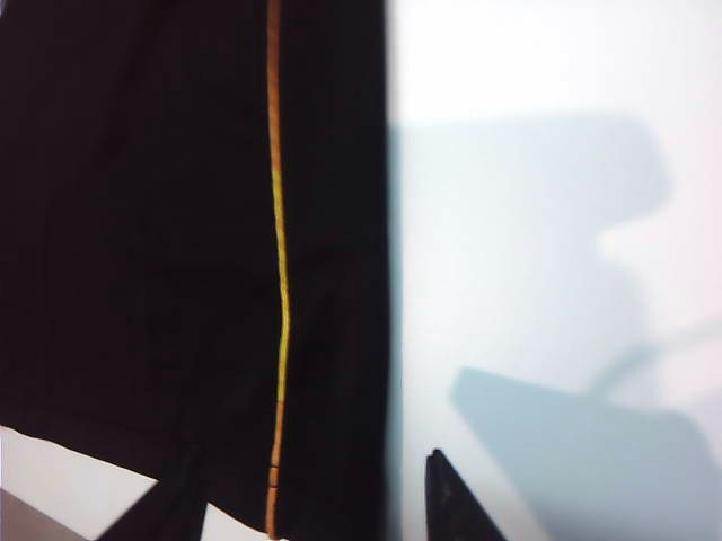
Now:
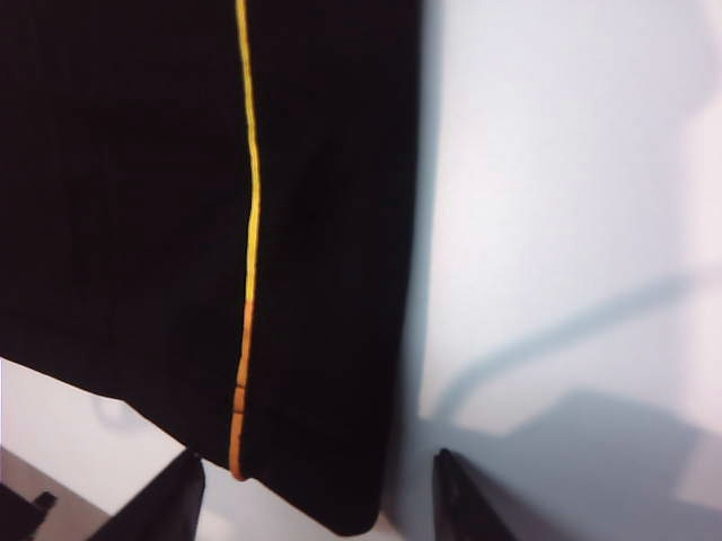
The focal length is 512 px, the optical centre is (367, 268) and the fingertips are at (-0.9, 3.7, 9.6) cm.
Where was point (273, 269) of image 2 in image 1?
[297, 379]
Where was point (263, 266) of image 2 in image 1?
[290, 377]
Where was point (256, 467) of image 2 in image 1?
[287, 528]
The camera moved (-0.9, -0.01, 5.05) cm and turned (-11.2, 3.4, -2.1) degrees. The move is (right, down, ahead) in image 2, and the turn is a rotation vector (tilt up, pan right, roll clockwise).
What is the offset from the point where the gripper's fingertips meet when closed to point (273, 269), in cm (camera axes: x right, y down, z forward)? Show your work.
In image 1: (297, 379)
Lens distortion: small
With the camera's turn undone = (297, 379) rotated by (11.2, -3.4, 2.1) degrees = (265, 275)
Shift in x = 265 - 273 = -8 px, too small to triangulate
Estimated depth ≈ 11.7 cm
Right of the camera = (x - centre x) · depth / focal length = (273 - 367) · 11.7 / 512 = -2.1 cm
Down from the camera = (y - centre y) · depth / focal length = (269 - 268) · 11.7 / 512 = 0.0 cm
Offset = (right, down, depth) - fingertips = (-2.1, 0.0, 11.7) - (-0.9, 3.7, 9.6) = (-1.2, -3.7, 2.1) cm
Would closing now pinch that exact spot? no
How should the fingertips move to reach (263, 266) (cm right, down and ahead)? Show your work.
In image 1: (290, 377)
Lens distortion: small
With the camera's turn undone = (290, 377) rotated by (11.2, -3.4, 2.1) degrees = (258, 273)
Shift in y = 273 - 266 = 7 px, too small to triangulate
Estimated depth ≈ 11.8 cm
Right of the camera = (x - centre x) · depth / focal length = (263 - 367) · 11.8 / 512 = -2.4 cm
Down from the camera = (y - centre y) · depth / focal length = (266 - 268) · 11.8 / 512 = 0.0 cm
Offset = (right, down, depth) - fingertips = (-2.4, 0.0, 11.8) - (-0.9, 3.7, 9.6) = (-1.5, -3.7, 2.2) cm
Would closing now pinch that exact spot? no
